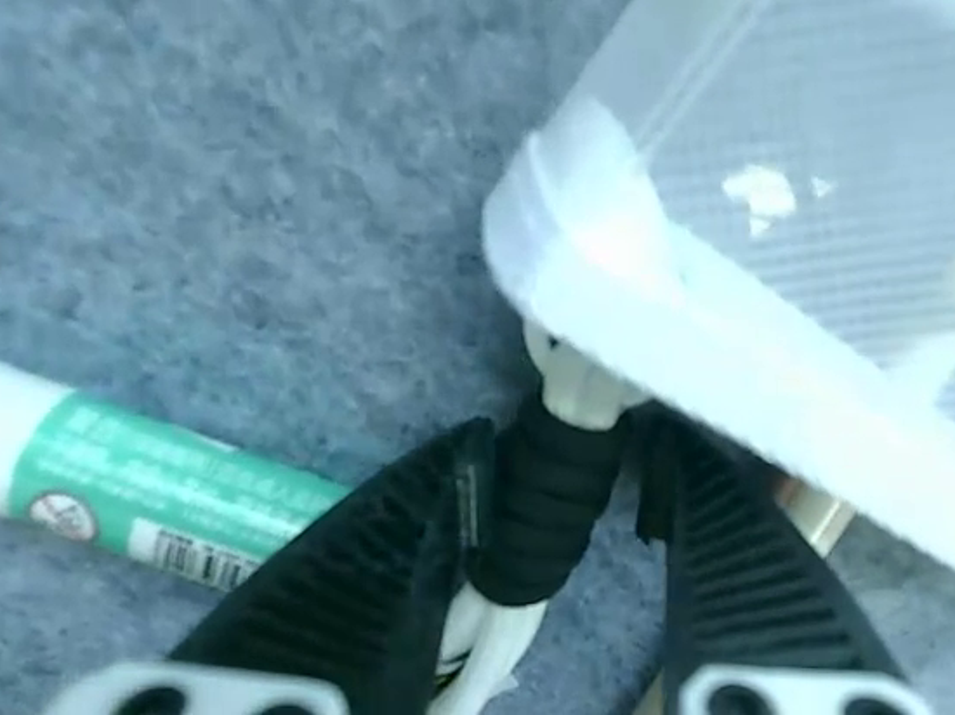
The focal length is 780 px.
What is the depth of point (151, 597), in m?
0.14
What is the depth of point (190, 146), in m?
0.11
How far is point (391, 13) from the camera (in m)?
0.10
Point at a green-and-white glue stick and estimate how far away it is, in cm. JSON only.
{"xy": [157, 493], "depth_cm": 10.7}
